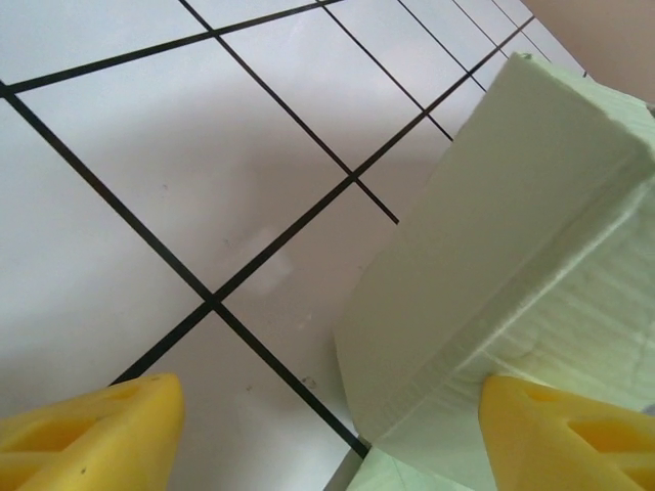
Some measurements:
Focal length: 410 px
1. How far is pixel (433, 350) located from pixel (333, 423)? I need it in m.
0.066
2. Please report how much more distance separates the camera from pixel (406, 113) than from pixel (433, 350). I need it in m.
0.166
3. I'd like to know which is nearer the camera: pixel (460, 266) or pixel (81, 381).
pixel (460, 266)
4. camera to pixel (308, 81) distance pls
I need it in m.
0.222
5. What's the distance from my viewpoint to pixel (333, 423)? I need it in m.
0.141
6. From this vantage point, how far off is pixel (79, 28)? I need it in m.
0.163
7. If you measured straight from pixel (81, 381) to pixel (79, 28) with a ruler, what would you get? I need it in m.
0.140
